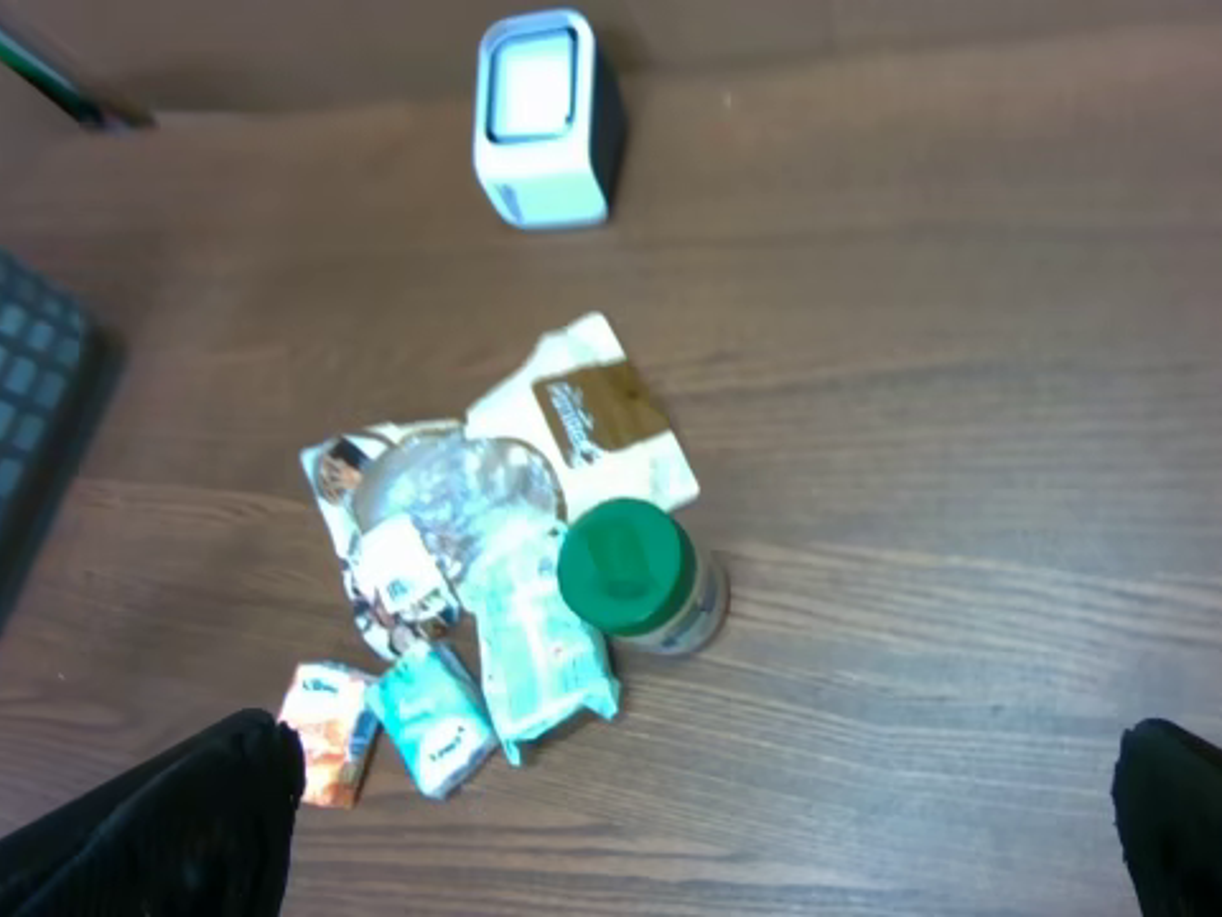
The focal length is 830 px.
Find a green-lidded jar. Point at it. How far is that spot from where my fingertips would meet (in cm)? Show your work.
Where the fingertips would meet: at (721, 757), depth ≈ 9.5 cm
Green-lidded jar: at (642, 582), depth ≈ 39.4 cm
Forward = object depth - fingertip depth = 39.4 - 9.5 = 29.9 cm
Right of the fingertips ≈ -3.8 cm
Down from the fingertips ≈ 2.6 cm
Distance = √(forward² + right² + down²) = √(29.9² + (-3.8)² + 2.6²) = 30.3 cm
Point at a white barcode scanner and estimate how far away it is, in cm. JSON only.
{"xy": [546, 85], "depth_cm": 56.8}
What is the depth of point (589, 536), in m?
0.412
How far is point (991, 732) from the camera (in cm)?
40.1
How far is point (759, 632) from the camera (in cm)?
45.4
